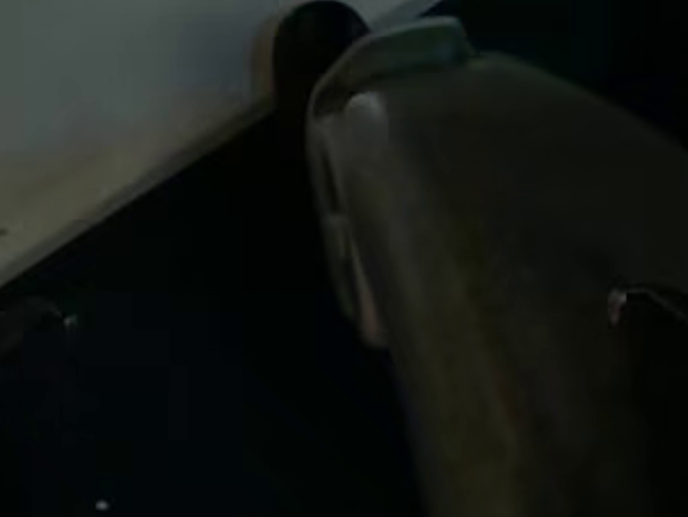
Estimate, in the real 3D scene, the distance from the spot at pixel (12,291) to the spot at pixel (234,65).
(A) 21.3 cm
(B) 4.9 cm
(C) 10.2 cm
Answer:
(A)
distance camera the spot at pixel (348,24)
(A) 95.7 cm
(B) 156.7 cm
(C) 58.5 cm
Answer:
(C)
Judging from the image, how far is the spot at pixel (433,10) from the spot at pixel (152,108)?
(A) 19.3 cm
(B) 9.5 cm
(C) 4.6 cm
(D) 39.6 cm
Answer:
(A)
